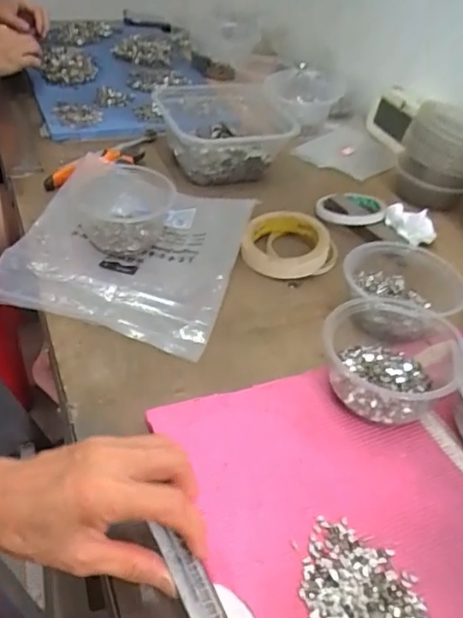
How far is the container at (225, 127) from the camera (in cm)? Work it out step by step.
Edge pixels: (165, 128), (300, 128)
Real span ~ 19.7 cm
Span in pixels = 300 - 165 = 135 px
Focal length ~ 550 px
Depth = focal length * real span / span in pixels = 550 * 19.7 / 135 = 80.3 cm
